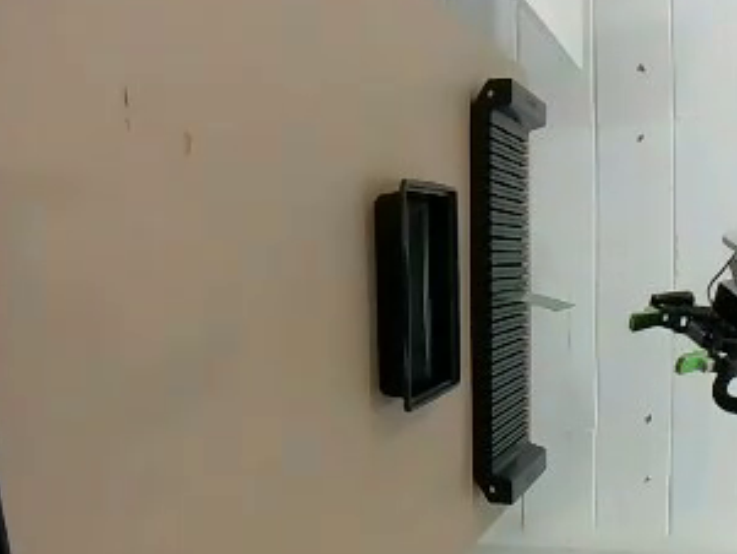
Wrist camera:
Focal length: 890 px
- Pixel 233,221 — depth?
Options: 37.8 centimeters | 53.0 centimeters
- 53.0 centimeters
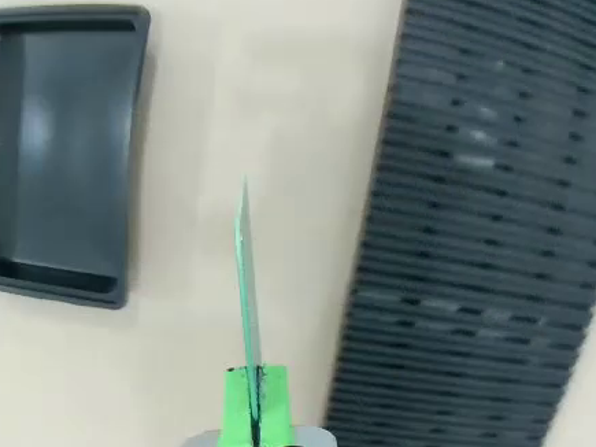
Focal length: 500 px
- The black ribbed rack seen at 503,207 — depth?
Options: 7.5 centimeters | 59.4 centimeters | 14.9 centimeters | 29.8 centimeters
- 29.8 centimeters
